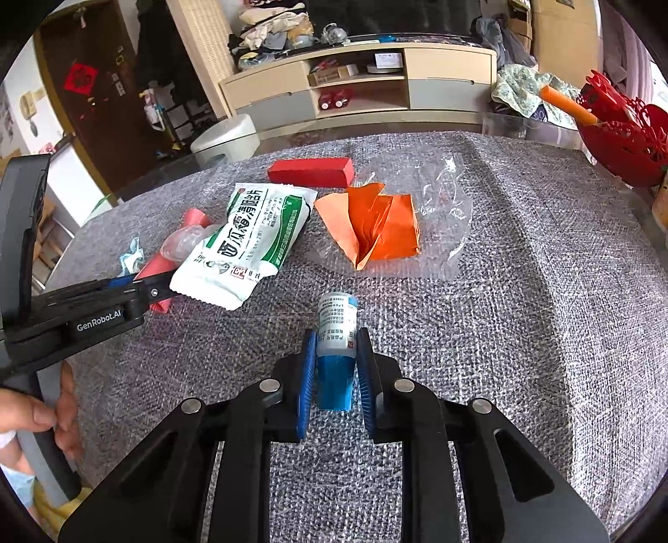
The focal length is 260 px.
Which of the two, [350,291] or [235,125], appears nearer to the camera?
[350,291]

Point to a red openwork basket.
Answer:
(626, 138)

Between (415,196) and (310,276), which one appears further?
(415,196)

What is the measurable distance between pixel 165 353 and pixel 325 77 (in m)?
1.440

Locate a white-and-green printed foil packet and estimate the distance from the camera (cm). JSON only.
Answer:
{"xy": [250, 247], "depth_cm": 15.0}

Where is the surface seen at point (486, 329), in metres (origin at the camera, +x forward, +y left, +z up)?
(0.116, -0.080, -0.029)

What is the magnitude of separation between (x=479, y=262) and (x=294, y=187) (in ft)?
0.500

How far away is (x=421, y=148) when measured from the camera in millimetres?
233

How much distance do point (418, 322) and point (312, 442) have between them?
0.081 metres

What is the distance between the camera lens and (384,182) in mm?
206

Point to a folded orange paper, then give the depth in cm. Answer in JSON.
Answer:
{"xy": [375, 225], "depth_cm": 11.8}

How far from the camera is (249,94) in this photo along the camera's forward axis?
1.108m

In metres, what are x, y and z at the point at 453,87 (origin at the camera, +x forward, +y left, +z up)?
(0.934, -0.605, 0.944)

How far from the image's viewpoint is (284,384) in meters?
0.080

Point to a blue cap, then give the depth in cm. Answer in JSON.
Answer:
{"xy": [336, 384], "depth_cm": 10.6}

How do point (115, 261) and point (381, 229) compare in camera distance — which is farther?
point (115, 261)

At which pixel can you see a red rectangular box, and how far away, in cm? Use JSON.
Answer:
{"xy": [310, 171], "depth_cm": 21.0}

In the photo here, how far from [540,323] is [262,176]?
279mm

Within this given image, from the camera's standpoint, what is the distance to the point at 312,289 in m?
0.155

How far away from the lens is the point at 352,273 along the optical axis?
156 millimetres

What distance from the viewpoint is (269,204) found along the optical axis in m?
0.172

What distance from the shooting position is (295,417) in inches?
2.60

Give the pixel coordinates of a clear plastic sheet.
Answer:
[446, 217]
